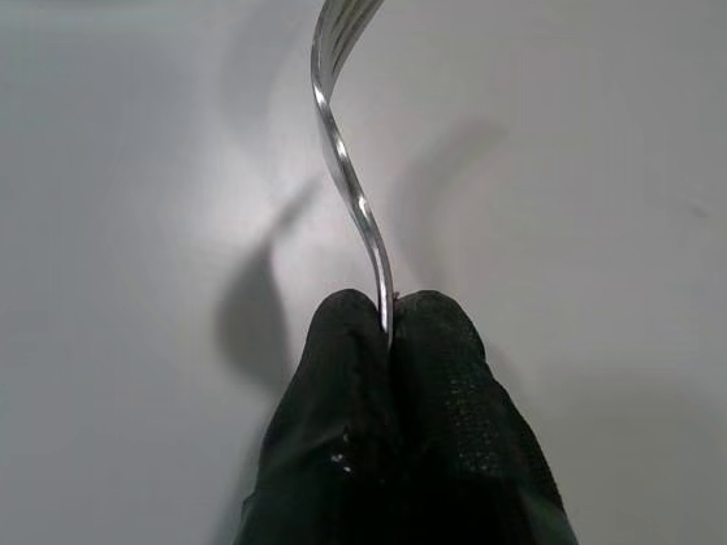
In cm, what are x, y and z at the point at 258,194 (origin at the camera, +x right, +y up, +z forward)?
(-2.6, 1.9, 12.9)

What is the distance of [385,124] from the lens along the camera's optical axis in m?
0.14

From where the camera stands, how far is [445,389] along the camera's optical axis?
68mm

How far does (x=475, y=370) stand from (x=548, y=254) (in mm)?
81

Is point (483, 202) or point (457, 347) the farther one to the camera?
point (483, 202)

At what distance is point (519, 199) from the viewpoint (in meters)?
0.15

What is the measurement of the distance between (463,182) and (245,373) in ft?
0.25

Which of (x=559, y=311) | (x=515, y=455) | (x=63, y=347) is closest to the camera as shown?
(x=515, y=455)

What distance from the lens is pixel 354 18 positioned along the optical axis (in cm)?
13.0

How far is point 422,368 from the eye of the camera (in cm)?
7.2

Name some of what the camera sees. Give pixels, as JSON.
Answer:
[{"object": "silver fork", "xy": [347, 163]}]

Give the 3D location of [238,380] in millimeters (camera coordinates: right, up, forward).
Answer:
(-27, -24, 114)

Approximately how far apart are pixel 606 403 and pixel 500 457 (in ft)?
0.27

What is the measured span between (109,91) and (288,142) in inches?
1.81

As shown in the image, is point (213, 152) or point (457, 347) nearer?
point (457, 347)

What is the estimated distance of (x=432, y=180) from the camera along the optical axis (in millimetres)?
143

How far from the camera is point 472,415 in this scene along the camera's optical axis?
0.06 meters

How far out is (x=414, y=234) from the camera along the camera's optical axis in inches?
5.30
